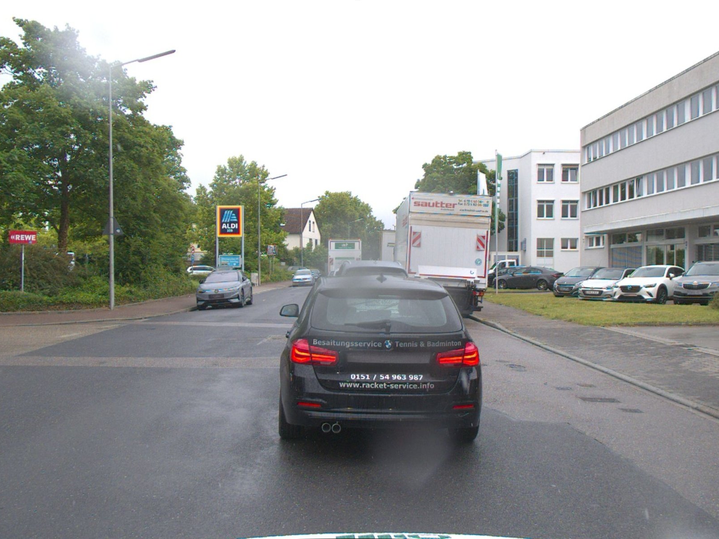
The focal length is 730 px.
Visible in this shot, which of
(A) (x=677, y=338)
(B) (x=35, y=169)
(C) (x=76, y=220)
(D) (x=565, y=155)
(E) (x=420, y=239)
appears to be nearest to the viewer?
(A) (x=677, y=338)

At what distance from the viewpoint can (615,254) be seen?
5424 cm

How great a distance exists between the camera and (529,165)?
75417 mm

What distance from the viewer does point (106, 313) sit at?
24.8 m

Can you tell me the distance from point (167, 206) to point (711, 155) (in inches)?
1172

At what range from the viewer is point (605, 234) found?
55.6 meters

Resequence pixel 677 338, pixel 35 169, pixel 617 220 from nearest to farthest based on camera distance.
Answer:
pixel 677 338 < pixel 35 169 < pixel 617 220

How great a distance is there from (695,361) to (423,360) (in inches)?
334

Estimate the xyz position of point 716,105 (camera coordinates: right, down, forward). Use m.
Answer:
(20.46, -8.96, 41.69)

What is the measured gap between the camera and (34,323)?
20.9m

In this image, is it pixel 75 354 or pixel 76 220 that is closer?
pixel 75 354

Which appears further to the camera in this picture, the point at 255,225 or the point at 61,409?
the point at 255,225

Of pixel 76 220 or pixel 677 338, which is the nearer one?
pixel 677 338

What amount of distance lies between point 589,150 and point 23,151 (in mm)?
47842

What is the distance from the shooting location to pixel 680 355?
13134mm

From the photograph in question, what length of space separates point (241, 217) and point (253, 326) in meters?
41.0

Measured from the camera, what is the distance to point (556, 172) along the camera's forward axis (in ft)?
245

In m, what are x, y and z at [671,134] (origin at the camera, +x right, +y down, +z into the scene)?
(19.22, -7.92, 44.83)

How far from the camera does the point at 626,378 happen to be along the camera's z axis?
36.3ft

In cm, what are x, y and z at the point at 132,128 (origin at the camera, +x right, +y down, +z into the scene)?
(-925, -546, 2947)

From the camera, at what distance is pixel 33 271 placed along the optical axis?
2464 centimetres

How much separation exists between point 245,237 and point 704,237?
1595 inches

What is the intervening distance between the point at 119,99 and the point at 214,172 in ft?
135
